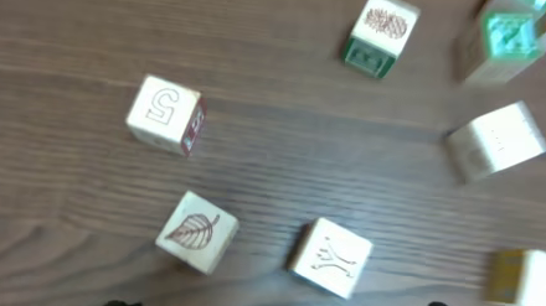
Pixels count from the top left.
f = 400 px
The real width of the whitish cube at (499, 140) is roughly 3.0cm.
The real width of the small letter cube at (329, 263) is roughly 3.2cm.
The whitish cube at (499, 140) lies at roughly 21.3cm from the camera.
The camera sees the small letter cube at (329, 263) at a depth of 19.5cm.
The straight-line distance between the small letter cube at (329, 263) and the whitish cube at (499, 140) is 11.3cm.
